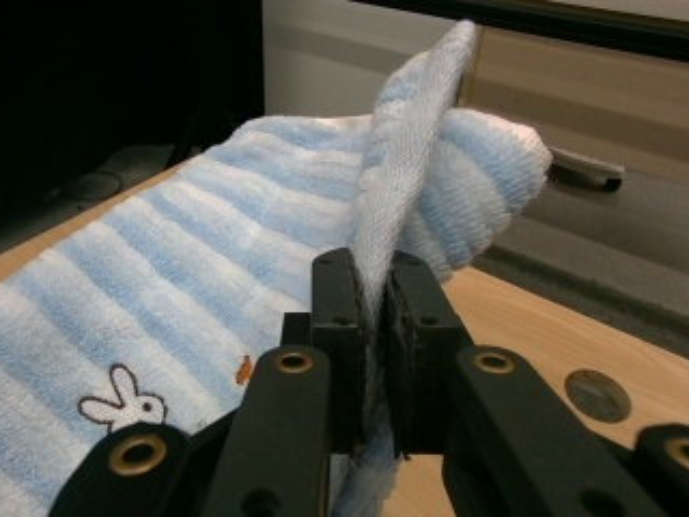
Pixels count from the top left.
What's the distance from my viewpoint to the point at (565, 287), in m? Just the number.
1.323
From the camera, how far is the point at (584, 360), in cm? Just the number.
40.4
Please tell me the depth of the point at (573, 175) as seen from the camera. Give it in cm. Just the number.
178.0
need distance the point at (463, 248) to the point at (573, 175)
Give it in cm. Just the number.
186.4
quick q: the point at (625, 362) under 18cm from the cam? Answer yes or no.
No.
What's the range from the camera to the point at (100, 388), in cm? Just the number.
12.2
